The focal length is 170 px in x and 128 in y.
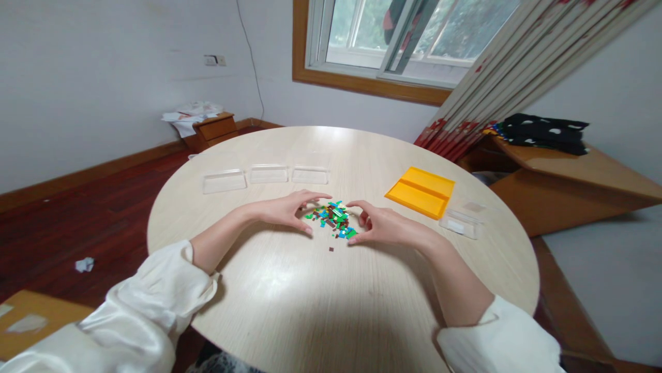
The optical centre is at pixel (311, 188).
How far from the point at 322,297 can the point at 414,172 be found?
0.469 metres

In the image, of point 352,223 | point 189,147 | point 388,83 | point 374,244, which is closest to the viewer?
point 374,244

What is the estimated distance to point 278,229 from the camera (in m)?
0.315

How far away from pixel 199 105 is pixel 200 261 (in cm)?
180.6

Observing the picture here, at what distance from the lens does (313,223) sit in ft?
1.081

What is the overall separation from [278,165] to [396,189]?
32.9cm

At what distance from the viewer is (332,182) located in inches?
17.04

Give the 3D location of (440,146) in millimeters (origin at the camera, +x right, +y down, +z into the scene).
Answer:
(1163, -500, 1485)

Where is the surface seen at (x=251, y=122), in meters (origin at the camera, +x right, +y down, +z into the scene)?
(-0.855, -1.243, 2.360)

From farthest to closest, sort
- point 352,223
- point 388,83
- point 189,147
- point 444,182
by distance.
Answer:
1. point 189,147
2. point 388,83
3. point 444,182
4. point 352,223

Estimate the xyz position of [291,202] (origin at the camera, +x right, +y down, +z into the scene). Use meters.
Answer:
(-0.034, 0.032, 0.284)

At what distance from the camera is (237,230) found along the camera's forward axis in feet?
0.806

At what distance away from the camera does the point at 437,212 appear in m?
0.373

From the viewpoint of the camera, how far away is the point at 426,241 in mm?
210

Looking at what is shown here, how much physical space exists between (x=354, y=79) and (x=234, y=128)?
124.2cm

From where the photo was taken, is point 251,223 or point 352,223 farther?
point 352,223

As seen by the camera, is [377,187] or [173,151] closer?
[377,187]

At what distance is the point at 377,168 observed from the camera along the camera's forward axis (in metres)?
0.501

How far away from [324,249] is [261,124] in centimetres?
256.1

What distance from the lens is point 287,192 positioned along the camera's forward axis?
392 millimetres

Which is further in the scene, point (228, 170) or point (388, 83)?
point (388, 83)

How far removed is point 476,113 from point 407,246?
1.676 meters

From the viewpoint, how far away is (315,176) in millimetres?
446
